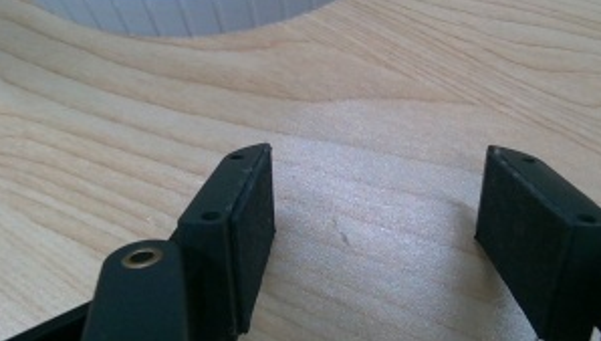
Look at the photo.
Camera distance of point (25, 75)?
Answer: 14.0 cm
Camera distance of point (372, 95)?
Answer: 12.7 cm
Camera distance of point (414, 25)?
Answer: 14.0 cm
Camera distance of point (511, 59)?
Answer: 13.0 cm
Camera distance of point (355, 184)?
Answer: 11.3 cm
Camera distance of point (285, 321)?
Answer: 9.8 cm
